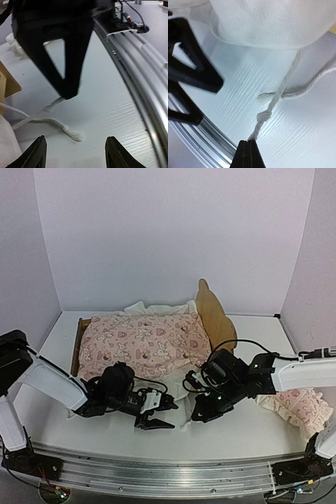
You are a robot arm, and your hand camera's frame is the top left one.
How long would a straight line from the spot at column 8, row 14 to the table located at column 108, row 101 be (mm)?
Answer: Estimated: 190mm.
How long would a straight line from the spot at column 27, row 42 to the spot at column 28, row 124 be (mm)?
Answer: Estimated: 177mm.
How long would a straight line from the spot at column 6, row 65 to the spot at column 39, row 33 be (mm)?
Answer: Estimated: 360mm.
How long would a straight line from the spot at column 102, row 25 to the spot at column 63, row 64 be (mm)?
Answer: Estimated: 196mm.
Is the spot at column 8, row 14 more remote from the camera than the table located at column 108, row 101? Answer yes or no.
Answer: No
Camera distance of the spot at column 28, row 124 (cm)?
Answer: Around 19.8cm.
